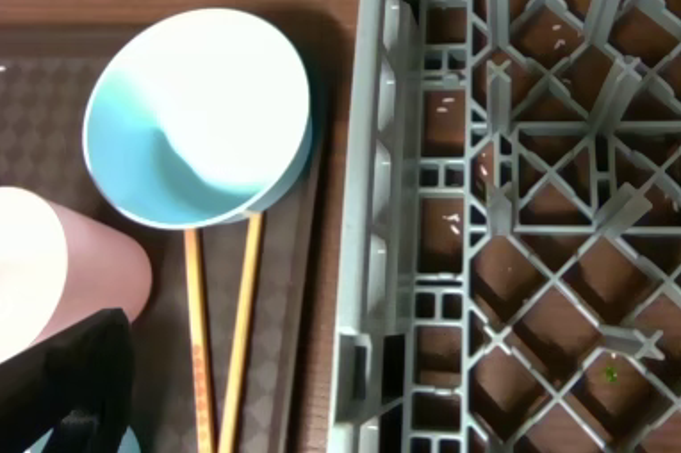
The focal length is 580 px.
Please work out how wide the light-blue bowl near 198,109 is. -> Approximately 0.116 m.
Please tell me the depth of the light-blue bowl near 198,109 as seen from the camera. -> I'd estimate 0.338 m.
